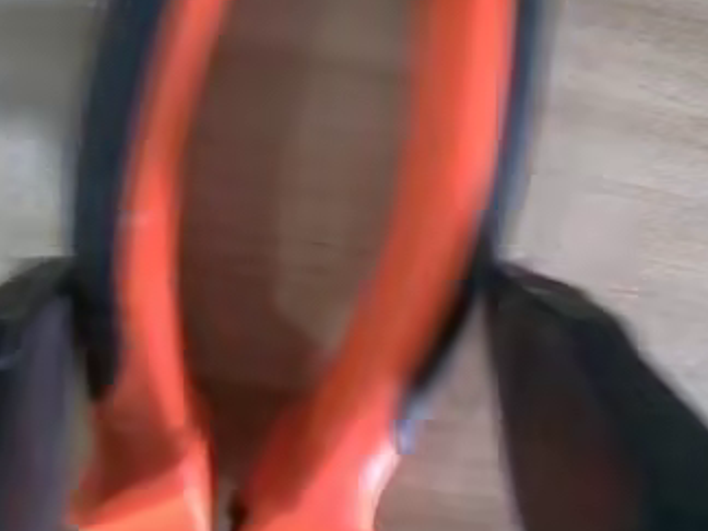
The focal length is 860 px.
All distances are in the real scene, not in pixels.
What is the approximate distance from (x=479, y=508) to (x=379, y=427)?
1.34 inches

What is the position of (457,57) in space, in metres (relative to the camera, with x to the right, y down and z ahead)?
(0.012, -0.024, 0.103)

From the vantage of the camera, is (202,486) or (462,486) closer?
(202,486)

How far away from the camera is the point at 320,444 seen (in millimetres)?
107

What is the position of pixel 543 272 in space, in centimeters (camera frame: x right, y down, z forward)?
(2.5, 0.1, 12.4)

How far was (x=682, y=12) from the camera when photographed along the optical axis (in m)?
0.117

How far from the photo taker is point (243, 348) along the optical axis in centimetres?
12.0

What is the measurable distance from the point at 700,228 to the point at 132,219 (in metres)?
0.077

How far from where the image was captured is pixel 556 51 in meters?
0.116

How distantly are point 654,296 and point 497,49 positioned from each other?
0.045 meters

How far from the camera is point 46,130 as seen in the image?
108 mm

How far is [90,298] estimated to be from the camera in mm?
101

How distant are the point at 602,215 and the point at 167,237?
0.194 feet

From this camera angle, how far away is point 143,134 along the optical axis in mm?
98

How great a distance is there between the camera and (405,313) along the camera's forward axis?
106 mm

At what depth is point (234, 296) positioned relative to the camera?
118mm

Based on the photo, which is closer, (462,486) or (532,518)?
(532,518)

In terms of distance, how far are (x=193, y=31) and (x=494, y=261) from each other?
47mm

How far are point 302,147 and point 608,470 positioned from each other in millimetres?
54

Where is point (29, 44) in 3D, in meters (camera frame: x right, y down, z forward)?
(-0.041, -0.028, 0.105)
